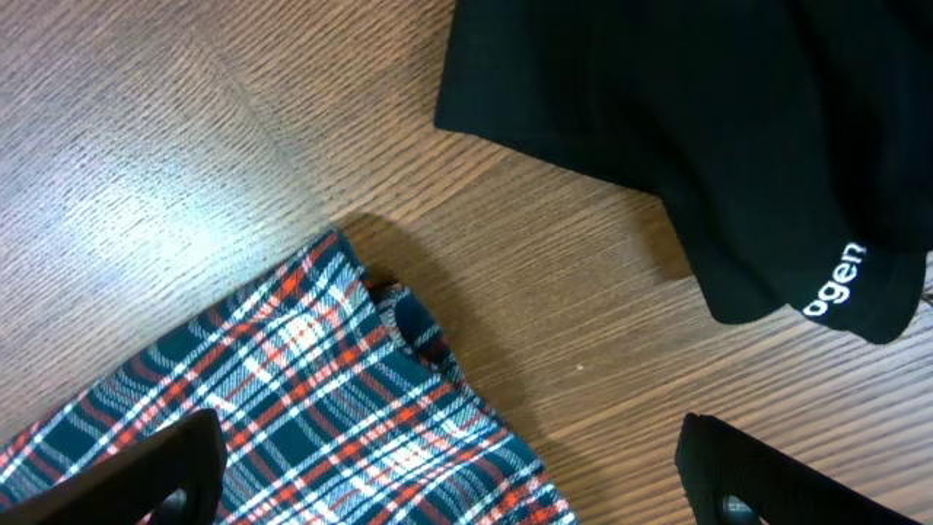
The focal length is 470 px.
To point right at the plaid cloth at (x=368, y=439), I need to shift 4.2 cm to the left and 8.6 cm down.
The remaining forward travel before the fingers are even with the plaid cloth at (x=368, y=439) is 8.4 cm.
